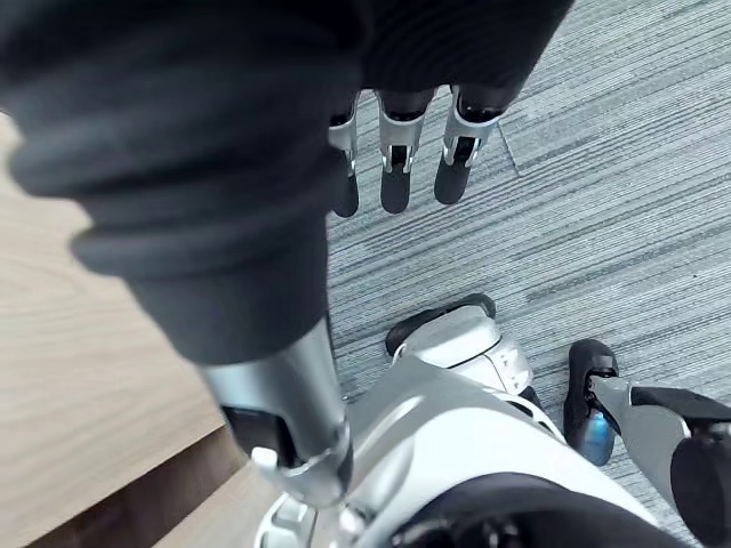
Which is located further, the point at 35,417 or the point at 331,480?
the point at 35,417

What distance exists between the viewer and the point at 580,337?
540 millimetres

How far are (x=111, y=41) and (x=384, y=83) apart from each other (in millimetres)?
54

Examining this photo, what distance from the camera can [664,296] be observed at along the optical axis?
51.9 centimetres

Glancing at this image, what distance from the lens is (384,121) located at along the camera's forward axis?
0.487 ft

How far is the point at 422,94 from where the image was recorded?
0.123 m

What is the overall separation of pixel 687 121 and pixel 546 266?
0.300 meters

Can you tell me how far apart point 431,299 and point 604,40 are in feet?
1.620

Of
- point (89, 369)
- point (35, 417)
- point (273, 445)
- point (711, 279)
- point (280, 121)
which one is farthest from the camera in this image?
point (711, 279)

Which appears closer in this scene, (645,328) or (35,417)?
(35,417)

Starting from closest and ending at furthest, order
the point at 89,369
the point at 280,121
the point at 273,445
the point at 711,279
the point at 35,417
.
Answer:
the point at 280,121 < the point at 273,445 < the point at 35,417 < the point at 89,369 < the point at 711,279

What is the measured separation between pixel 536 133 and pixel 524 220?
143mm

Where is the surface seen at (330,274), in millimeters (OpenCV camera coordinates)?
(-42, -21, 621)

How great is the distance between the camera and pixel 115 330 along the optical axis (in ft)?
1.380

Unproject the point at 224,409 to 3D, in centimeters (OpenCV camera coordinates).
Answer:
(-2.6, 2.4, 6.9)

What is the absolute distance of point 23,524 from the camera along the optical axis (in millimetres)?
268

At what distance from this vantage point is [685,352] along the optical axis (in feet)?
1.682

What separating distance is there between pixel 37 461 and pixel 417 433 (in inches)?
13.92

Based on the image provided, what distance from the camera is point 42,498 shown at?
0.288 meters

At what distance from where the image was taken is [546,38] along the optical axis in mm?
72

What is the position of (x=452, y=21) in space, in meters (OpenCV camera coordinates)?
(0.018, -0.047, 0.062)

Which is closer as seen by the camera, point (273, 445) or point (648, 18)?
point (273, 445)

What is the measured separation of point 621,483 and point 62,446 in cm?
72.9
